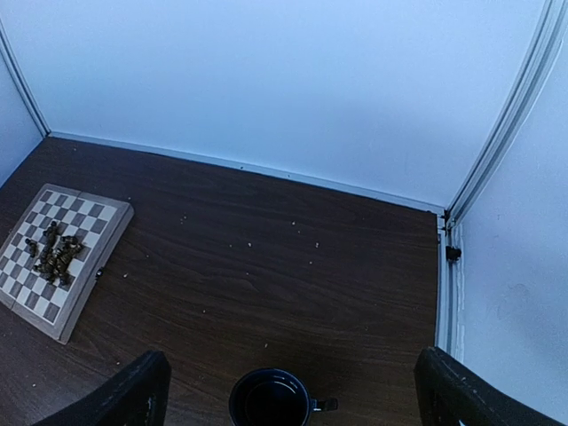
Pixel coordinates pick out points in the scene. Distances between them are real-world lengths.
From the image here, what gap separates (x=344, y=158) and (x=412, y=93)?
18.3 cm

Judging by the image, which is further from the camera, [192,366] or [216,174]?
[216,174]

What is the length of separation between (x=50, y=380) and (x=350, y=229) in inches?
23.14

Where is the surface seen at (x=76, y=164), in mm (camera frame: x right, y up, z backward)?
(-542, 118, -635)

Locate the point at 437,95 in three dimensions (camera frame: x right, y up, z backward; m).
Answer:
(0.230, 0.177, -0.402)

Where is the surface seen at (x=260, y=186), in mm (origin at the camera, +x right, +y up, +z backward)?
(-55, 46, -588)

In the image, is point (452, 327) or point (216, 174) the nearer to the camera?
point (452, 327)

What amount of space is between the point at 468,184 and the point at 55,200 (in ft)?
2.814

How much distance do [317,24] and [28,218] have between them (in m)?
0.693

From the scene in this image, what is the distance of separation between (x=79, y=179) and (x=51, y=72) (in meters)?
0.314

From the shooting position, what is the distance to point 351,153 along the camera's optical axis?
541 millimetres

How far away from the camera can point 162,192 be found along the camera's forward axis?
577mm

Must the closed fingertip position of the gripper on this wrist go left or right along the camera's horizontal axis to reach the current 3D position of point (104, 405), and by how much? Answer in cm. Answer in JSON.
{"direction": "left", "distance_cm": 5.0}

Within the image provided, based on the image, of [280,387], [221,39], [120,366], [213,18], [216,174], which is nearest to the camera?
[280,387]

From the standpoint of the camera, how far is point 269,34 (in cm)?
40.6

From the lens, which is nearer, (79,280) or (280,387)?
(280,387)

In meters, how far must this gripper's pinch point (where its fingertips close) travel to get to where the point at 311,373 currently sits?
0.331

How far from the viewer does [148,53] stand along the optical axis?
477mm

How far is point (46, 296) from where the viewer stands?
39.4cm

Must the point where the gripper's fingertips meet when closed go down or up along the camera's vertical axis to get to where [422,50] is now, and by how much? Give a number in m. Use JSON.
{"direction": "up", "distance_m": 0.283}

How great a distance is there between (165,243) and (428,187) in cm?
50.1

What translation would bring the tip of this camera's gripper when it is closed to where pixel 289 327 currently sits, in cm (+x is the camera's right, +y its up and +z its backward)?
(0.0, -11.5, -32.5)

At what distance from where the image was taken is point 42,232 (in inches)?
18.73

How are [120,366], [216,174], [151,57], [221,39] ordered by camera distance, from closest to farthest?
[120,366] → [221,39] → [151,57] → [216,174]

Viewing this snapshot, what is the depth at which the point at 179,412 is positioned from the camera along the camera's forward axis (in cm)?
33.0

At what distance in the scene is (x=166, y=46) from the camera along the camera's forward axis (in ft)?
1.505

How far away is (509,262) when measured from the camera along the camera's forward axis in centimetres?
34.3
